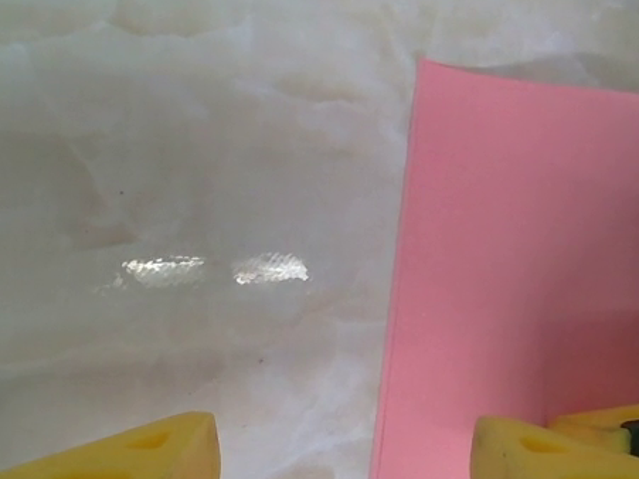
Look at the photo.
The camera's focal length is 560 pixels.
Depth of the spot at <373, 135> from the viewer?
~14.0 cm
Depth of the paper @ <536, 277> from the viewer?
~16.3 cm
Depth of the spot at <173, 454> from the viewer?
~7.6 cm
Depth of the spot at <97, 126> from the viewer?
~11.3 cm
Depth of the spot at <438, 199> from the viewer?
~14.9 cm
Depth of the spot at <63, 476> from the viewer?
~7.2 cm
